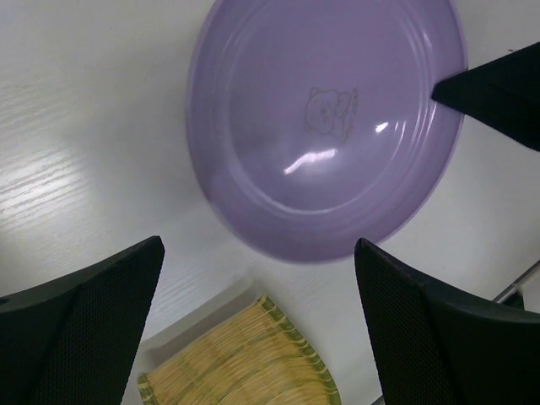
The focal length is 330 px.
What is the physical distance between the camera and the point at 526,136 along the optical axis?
20.5 centimetres

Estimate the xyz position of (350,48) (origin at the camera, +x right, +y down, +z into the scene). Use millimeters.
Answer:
(53, -103, 217)

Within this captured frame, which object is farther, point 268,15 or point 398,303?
point 268,15

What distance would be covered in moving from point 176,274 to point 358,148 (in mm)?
184

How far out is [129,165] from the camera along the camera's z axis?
25.6 cm

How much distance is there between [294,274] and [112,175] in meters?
0.194

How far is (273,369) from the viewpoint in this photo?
1.116 ft

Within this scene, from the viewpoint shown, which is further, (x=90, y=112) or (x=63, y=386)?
(x=90, y=112)

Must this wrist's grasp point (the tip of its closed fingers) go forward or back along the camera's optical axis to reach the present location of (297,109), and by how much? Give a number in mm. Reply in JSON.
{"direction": "forward", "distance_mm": 69}

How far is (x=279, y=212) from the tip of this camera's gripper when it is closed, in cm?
9.0

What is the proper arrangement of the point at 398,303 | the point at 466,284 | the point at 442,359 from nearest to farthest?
1. the point at 442,359
2. the point at 398,303
3. the point at 466,284

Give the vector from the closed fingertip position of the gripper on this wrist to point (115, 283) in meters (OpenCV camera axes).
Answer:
(-0.043, 0.008, -0.046)

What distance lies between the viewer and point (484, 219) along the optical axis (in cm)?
45.9

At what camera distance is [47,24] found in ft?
0.716

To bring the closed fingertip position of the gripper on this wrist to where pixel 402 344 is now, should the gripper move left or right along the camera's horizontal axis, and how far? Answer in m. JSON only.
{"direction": "right", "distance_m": 0.043}

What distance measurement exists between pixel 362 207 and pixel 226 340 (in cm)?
16.8

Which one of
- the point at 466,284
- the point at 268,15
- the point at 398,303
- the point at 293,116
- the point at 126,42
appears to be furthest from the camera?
the point at 466,284

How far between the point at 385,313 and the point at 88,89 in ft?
0.793

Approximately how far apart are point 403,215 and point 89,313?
23.1 centimetres

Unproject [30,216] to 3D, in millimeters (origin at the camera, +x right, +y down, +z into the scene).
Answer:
(-171, 8, 235)

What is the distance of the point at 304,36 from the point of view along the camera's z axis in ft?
0.665

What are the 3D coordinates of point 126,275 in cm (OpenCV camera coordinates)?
(-4.8, 2.4, 11.1)

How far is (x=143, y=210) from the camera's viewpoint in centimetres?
26.7

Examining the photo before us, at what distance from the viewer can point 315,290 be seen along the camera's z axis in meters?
0.358

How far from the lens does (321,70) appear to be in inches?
8.47

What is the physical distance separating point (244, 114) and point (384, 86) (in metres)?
0.105
